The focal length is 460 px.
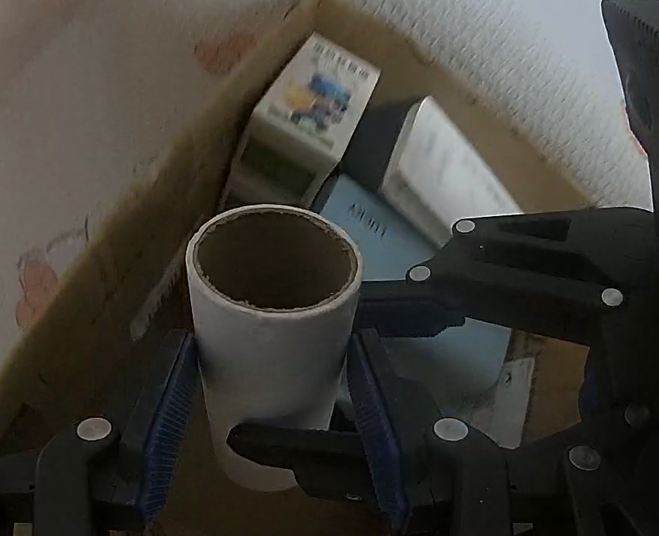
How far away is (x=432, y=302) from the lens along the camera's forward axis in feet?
0.472

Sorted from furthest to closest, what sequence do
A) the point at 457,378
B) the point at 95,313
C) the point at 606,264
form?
the point at 457,378, the point at 95,313, the point at 606,264

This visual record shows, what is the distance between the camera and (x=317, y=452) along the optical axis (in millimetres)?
108

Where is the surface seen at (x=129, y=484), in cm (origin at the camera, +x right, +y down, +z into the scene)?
(-3.5, 4.0, 7.1)

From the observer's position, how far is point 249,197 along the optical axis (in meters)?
0.257

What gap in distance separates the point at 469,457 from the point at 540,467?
0.017 m

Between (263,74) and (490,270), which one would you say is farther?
(263,74)

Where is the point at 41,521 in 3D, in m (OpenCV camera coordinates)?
(-0.044, 0.042, 0.055)

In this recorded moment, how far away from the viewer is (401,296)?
146mm

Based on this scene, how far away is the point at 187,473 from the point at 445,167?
24.6 cm

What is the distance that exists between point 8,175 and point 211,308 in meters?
0.291

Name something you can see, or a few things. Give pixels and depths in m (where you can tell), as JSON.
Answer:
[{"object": "open cardboard box", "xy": [152, 264]}, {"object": "cardboard tube", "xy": [272, 324], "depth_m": 0.102}]

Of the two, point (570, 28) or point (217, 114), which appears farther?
point (570, 28)

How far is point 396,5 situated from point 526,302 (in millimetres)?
202

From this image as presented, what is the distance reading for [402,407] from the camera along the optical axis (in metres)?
0.094

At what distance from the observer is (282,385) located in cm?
11.4

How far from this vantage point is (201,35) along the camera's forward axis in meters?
0.310

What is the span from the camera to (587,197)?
0.289m
